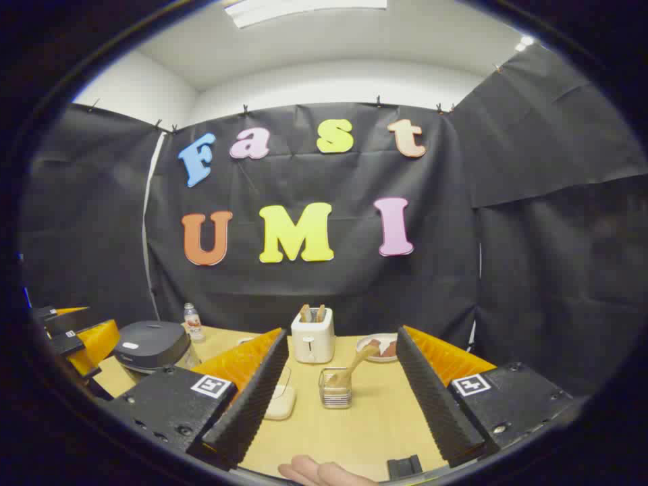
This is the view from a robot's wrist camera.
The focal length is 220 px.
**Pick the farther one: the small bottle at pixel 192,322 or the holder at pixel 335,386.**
The small bottle

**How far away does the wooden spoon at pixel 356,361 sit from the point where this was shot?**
About 42.3 cm

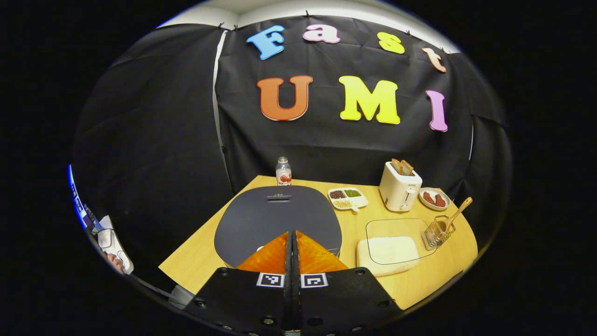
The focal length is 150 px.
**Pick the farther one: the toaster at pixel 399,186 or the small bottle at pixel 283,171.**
The small bottle

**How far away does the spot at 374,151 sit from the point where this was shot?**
About 72.5 cm

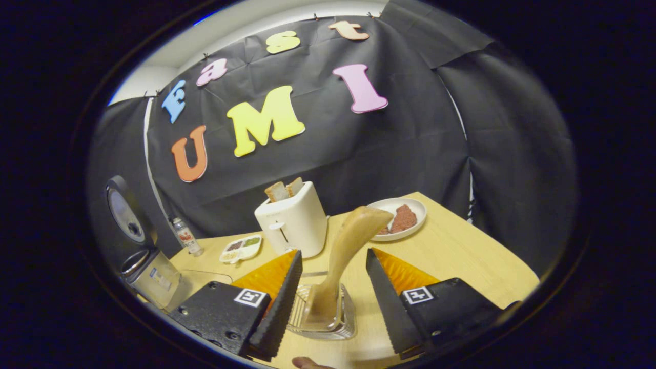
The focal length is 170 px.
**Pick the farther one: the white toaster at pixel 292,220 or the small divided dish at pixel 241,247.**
The small divided dish

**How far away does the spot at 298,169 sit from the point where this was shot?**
About 68.0 cm

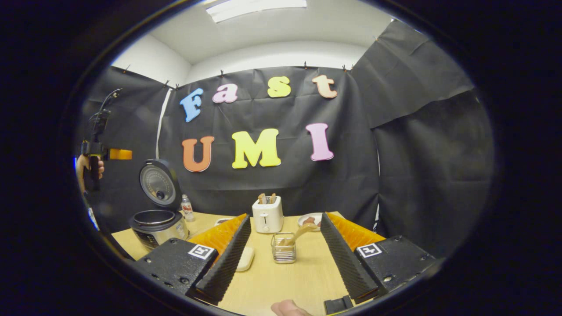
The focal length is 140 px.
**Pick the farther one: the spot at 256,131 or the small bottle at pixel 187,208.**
The spot at 256,131

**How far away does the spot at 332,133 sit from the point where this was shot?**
About 96.2 cm

